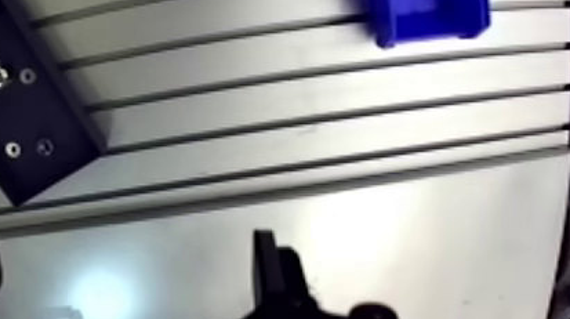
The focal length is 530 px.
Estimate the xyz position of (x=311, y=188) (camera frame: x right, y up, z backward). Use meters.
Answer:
(0.028, -0.031, -0.576)

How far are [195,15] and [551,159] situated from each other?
1.445ft

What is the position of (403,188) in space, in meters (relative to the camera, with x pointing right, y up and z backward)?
(0.132, -0.031, -0.579)

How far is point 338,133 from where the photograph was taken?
0.56 m

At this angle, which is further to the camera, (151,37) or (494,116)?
(494,116)

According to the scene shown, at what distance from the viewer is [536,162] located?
0.58 m

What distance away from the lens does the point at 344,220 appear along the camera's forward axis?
58.4 centimetres

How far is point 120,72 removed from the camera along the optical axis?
51.2cm

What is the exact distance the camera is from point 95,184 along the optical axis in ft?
1.81

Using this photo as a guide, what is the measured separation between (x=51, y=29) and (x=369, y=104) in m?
0.34

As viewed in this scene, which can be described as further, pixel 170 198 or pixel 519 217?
pixel 519 217

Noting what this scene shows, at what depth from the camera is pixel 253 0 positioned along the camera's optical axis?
1.641 ft

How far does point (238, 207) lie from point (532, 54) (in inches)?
14.78

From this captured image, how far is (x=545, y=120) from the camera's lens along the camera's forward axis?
577 mm

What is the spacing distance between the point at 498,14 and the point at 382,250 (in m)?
0.30

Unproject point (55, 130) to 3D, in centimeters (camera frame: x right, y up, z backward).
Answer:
(-23.9, 3.2, -51.9)

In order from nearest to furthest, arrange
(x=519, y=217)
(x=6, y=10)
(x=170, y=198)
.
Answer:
(x=6, y=10), (x=170, y=198), (x=519, y=217)

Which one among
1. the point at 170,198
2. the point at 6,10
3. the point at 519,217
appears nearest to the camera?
the point at 6,10

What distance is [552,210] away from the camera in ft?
2.00

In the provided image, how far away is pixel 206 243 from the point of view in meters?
0.58

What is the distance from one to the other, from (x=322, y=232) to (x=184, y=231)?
0.15 m

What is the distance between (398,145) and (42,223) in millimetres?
412

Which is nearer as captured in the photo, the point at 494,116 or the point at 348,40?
the point at 348,40
